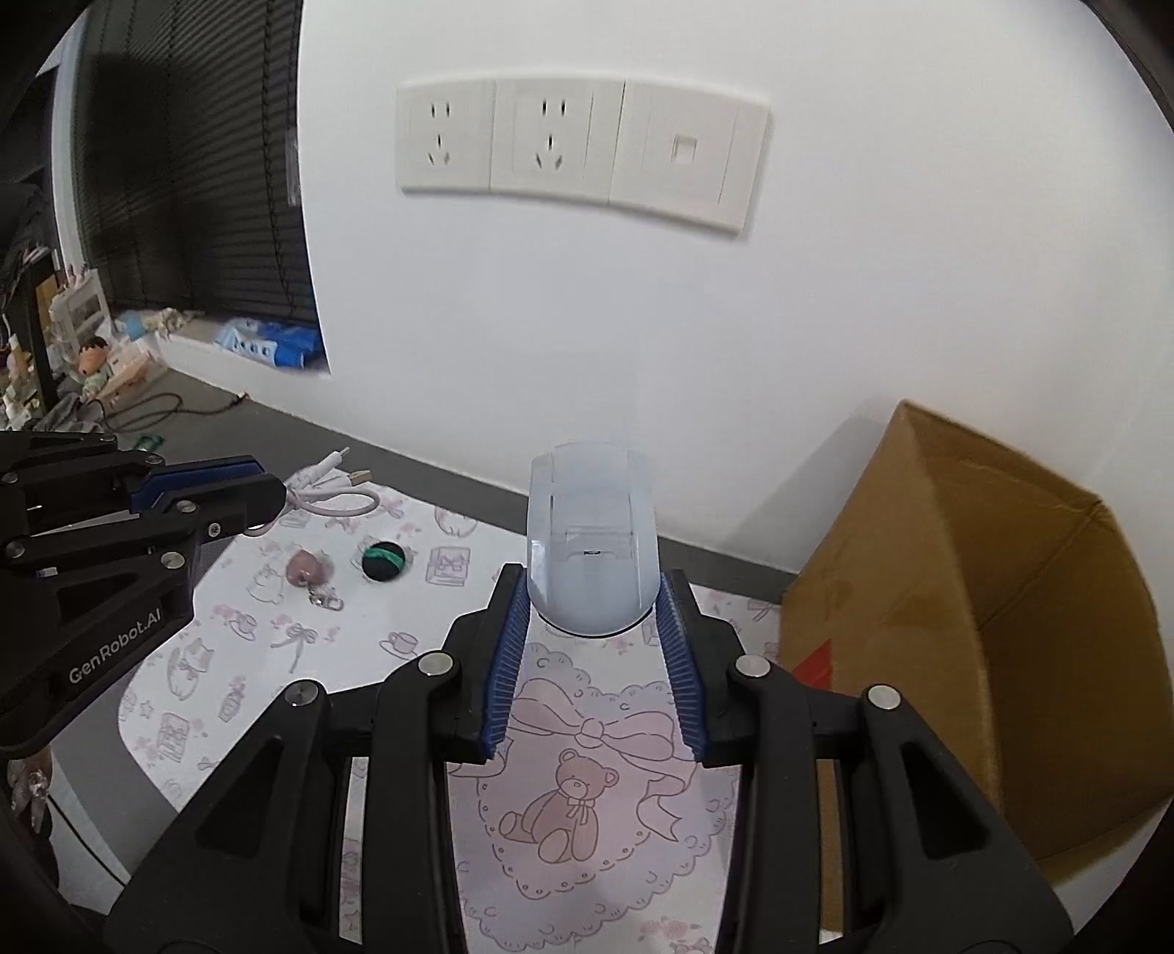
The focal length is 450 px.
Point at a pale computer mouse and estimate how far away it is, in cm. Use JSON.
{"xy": [591, 544], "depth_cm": 12.3}
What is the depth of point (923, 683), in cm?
13.8
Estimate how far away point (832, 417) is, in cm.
30.0
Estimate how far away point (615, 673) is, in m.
0.33
